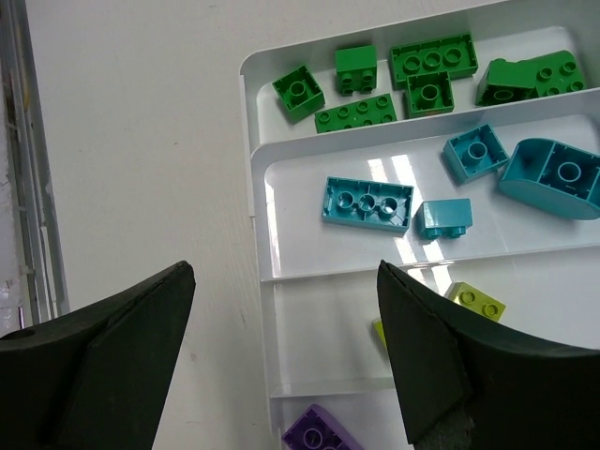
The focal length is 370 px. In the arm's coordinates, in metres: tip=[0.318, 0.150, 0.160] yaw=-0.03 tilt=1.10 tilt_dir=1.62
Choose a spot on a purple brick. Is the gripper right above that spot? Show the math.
Purple brick: at (315, 431)
Where the gripper would land: (320, 289)
Error right in the image: about -0.001 m
Error up in the image: about -0.099 m
Image right, in the arm's axes = (cos(yaw), sin(yaw)) = (cos(-0.03), sin(-0.03)) = (1.000, -0.030)
Image up, in the arm's axes = (-sin(yaw), cos(yaw)) = (0.030, 1.000)
Move = error right * image right + error up * image up = -0.001 * (1.000, -0.030) + (-0.099) * (0.030, 1.000) = (-0.004, -0.099) m
Goal = tip + move = (0.318, 0.150) + (-0.004, -0.099) = (0.314, 0.051) m
Length of the move = sqrt((-0.004)^2 + (-0.099)^2) = 0.099 m
Lined up (within 0.02 m)? 0.099 >= 0.02, so no
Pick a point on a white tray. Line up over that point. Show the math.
White tray: at (523, 255)
Where the gripper would land: (320, 289)
Error right in the image: about 0.150 m
Error up in the image: about 0.024 m
Image right, in the arm's axes = (cos(yaw), sin(yaw)) = (cos(-0.03), sin(-0.03)) = (1.000, -0.030)
Image up, in the arm's axes = (-sin(yaw), cos(yaw)) = (0.030, 1.000)
Move = error right * image right + error up * image up = 0.150 * (1.000, -0.030) + 0.024 * (0.030, 1.000) = (0.151, 0.019) m
Goal = tip + move = (0.318, 0.150) + (0.151, 0.019) = (0.469, 0.169) m
Length of the move = sqrt(0.151^2 + 0.019^2) = 0.152 m
Lined up already (within 0.02 m)? 0.152 >= 0.02, so no
